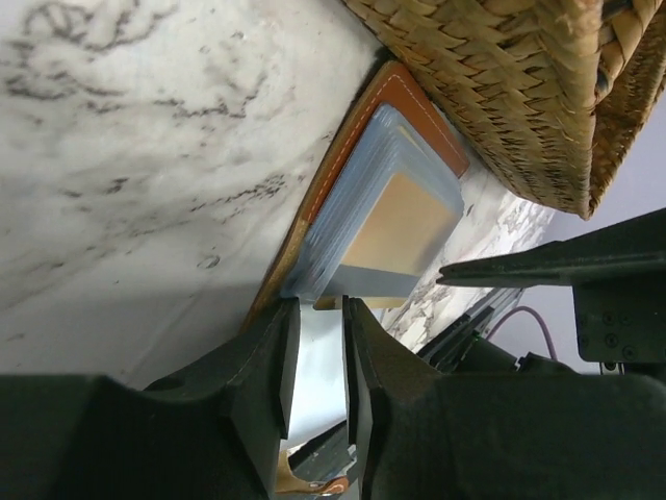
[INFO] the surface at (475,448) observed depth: 0.030 m
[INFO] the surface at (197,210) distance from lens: 0.101 m
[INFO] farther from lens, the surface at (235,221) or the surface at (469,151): the surface at (469,151)
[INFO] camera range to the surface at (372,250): 0.151 m
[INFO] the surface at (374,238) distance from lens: 0.145 m
